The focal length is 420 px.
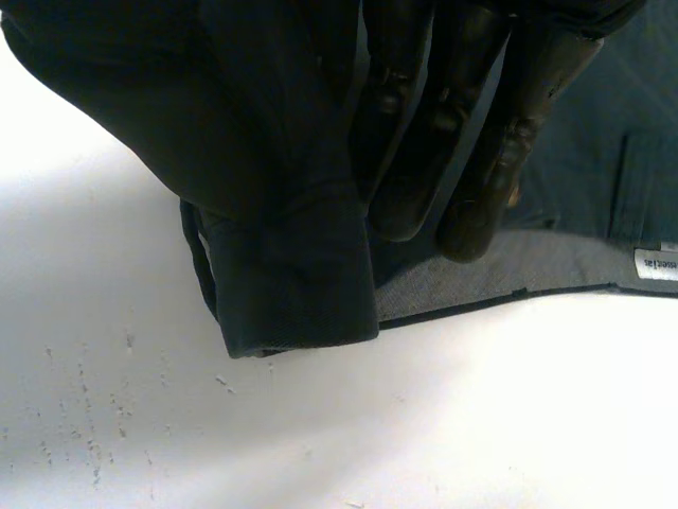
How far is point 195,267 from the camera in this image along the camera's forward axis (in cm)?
13.6

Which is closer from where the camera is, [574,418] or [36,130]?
[36,130]

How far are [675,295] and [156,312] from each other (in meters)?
0.27

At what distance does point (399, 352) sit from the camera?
170mm

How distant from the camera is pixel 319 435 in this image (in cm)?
14.9

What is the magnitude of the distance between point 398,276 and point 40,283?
0.13 m

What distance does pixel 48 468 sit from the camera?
0.12m

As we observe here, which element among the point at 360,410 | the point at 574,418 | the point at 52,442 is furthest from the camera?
the point at 574,418

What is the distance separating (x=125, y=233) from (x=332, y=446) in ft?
0.34

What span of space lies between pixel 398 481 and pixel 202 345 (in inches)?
3.72

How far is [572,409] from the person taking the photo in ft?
0.67

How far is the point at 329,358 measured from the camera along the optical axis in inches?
6.11

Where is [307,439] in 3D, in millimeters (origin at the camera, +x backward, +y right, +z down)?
(-146, -10, 66)

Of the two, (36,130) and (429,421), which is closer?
(36,130)

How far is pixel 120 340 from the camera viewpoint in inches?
5.00

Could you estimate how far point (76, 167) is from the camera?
0.423 ft

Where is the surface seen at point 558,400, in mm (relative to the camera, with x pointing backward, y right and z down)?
(-201, 109, 73)
